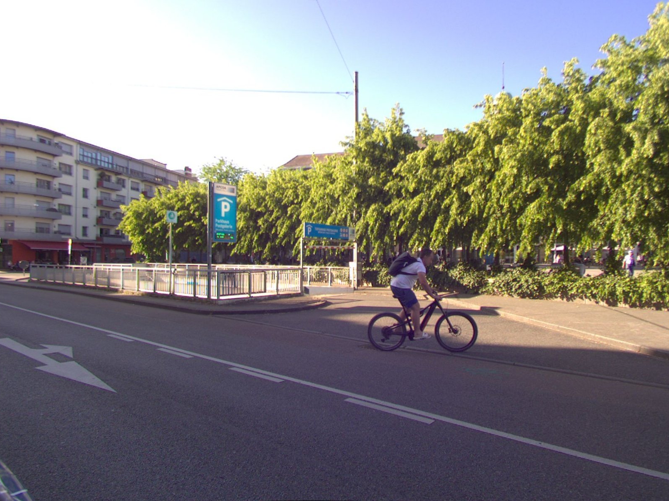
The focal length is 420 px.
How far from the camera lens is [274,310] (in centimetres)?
1218

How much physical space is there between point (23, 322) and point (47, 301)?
6.49m

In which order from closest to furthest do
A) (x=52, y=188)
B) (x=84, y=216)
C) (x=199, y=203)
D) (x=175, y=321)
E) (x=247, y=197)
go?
(x=175, y=321), (x=247, y=197), (x=199, y=203), (x=52, y=188), (x=84, y=216)

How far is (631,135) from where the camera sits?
38.4 ft

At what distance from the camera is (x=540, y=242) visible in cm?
1437

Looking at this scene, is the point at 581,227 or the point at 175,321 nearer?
the point at 175,321

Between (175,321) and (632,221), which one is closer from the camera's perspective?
(175,321)

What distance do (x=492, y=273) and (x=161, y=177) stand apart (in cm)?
7386

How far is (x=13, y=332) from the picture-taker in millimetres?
8243

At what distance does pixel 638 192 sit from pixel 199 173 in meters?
49.5

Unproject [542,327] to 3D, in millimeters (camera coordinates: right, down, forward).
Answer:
(4665, 1686, 9621)

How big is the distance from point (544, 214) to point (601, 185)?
1729 millimetres

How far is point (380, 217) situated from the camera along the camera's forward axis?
19.3 metres

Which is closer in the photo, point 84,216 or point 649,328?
point 649,328

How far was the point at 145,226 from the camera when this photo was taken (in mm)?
34702

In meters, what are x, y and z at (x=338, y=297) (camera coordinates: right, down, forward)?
(0.18, 1.98, 18.16)

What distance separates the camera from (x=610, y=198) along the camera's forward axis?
12594 millimetres

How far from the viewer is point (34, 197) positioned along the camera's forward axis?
5256 cm

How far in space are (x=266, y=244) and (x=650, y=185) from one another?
21787 millimetres

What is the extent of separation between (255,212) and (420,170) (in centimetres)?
1509

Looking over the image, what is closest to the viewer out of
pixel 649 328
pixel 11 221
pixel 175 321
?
pixel 649 328

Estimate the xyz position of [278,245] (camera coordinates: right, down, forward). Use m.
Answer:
(-3.71, -0.30, 27.44)

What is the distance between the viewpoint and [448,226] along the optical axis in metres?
16.4
